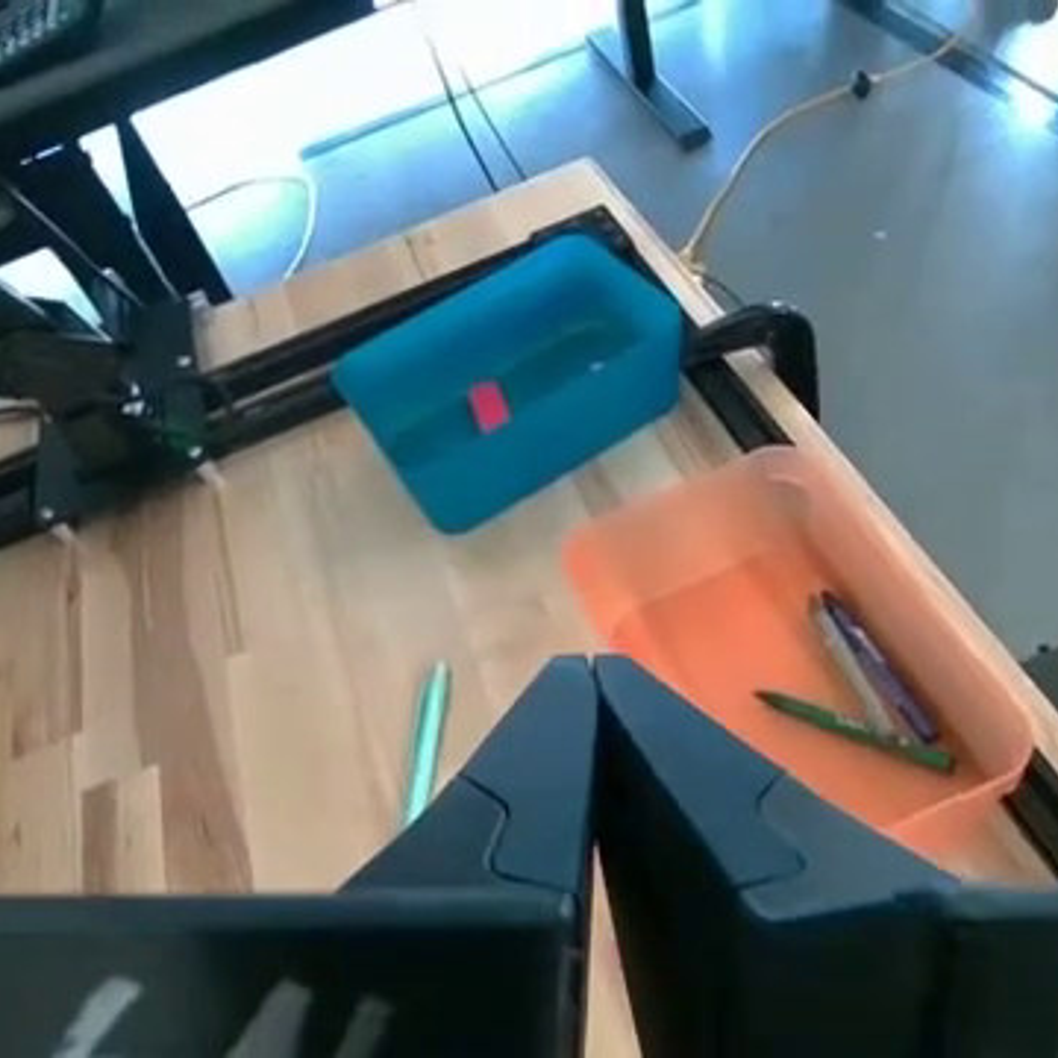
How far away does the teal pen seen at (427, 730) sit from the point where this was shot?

Around 47.8 cm

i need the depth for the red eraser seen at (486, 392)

Around 62.8 cm

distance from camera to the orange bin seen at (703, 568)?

Around 49.3 cm

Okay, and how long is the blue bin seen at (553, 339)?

Around 20.1 cm

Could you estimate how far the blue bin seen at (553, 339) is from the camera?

Around 63.9 cm

